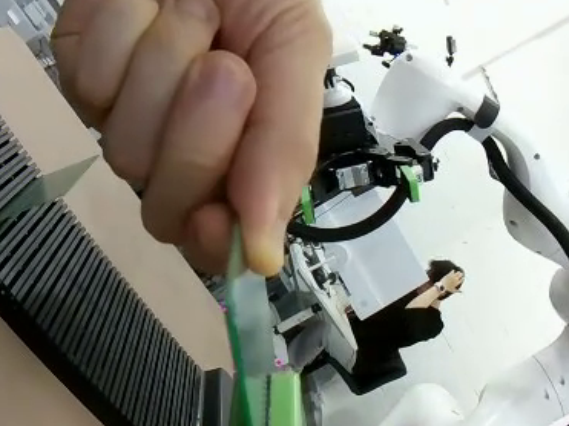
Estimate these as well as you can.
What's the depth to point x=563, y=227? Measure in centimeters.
65.2 centimeters
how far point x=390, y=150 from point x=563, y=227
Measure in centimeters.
28.6 centimeters
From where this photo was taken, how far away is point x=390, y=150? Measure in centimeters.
54.2 centimeters
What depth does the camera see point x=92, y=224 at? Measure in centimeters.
63.4 centimeters
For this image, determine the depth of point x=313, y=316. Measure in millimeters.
2759 millimeters
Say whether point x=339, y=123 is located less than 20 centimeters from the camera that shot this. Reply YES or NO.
NO
